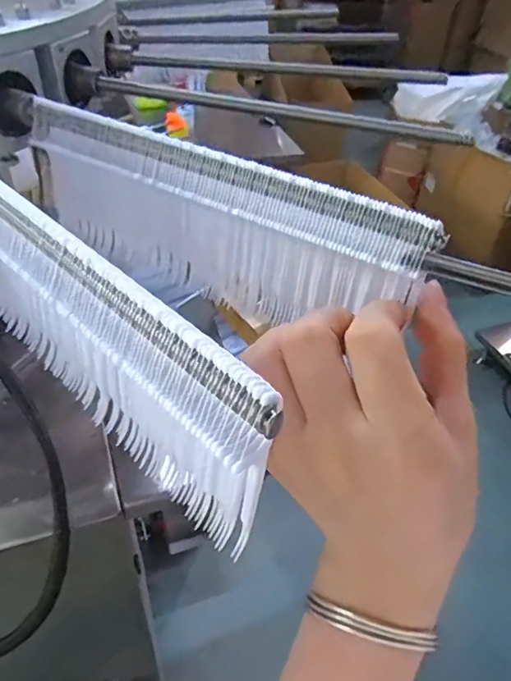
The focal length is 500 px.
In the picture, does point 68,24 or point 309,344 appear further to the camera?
point 68,24

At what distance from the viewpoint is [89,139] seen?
0.242 m

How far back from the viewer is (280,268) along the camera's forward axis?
230 mm

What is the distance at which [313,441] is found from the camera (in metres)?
0.177

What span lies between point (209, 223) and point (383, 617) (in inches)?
7.38

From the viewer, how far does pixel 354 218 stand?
0.646 feet

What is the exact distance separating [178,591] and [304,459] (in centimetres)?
115.6

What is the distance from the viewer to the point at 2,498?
0.484 meters

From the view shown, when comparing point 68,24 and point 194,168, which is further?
point 68,24

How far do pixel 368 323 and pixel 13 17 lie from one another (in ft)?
0.815

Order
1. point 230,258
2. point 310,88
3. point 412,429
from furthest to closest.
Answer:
1. point 310,88
2. point 230,258
3. point 412,429

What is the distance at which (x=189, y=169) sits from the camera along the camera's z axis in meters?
0.223

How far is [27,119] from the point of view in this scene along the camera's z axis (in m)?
0.253

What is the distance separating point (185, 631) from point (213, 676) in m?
0.113

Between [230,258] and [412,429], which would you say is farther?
[230,258]

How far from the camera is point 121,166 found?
0.235 m

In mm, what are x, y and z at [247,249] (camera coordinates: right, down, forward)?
(-4, -43, 234)

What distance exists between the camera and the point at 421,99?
224.5cm

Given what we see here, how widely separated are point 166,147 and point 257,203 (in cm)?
5.3

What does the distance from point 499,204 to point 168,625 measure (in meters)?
2.051

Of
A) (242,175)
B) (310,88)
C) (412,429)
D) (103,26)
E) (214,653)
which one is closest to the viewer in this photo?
(412,429)

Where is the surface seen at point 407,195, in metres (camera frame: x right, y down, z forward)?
(0.811, -0.772, 2.641)

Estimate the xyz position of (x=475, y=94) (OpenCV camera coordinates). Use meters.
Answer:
(0.960, -1.075, 2.167)
